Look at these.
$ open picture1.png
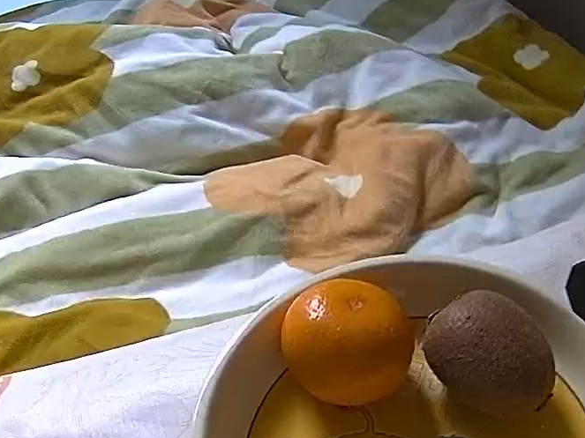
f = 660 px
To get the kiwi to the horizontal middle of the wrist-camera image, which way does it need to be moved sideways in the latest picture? left
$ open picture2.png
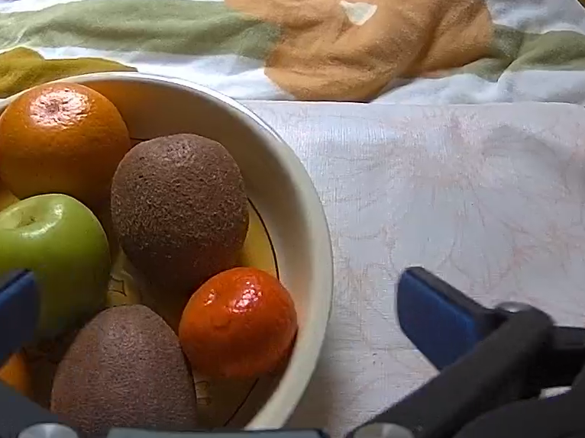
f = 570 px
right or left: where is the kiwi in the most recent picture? left
